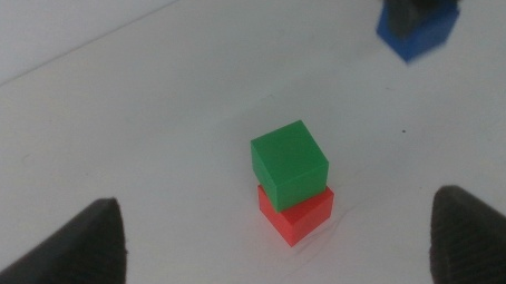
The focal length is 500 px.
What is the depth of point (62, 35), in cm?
61.1
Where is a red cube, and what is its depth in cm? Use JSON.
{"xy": [300, 218], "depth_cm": 44.4}
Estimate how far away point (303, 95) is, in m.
0.60
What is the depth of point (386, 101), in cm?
58.4
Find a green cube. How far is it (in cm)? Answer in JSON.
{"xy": [290, 163], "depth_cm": 41.1}
